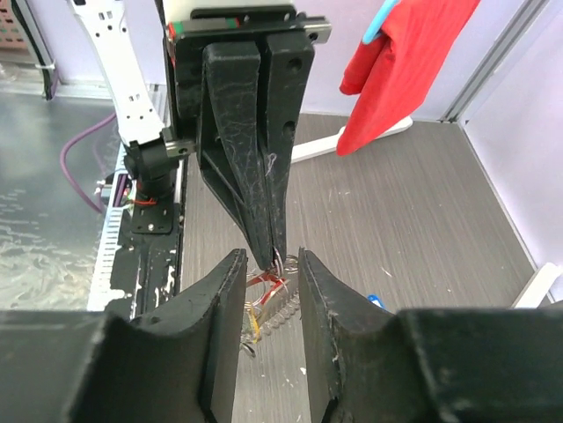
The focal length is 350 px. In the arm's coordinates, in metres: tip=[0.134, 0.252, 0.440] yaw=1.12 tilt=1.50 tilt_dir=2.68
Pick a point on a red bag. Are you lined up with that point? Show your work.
Red bag: pixel (393, 70)
Spot straight below the gripper: (220, 399)
Error right in the picture ~ 0.178 m
Error up in the picture ~ 0.347 m
Picture right, in the arm's axes = (cos(yaw), sin(yaw)) = (cos(1.12), sin(1.12)) = (0.436, 0.900)
Picture up, in the arm's axes = (-sin(yaw), cos(yaw)) = (-0.900, 0.436)
Move = error right * picture right + error up * picture up = 0.178 * (0.436, 0.900) + 0.347 * (-0.900, 0.436) = (-0.235, 0.311) m
Target = tip + move = (0.134, 0.252) + (-0.235, 0.311) = (-0.101, 0.563) m
Distance to move = sqrt((-0.235)**2 + 0.311**2) = 0.390 m
Lined up (within 0.02 m)? 0.390 >= 0.02, so no
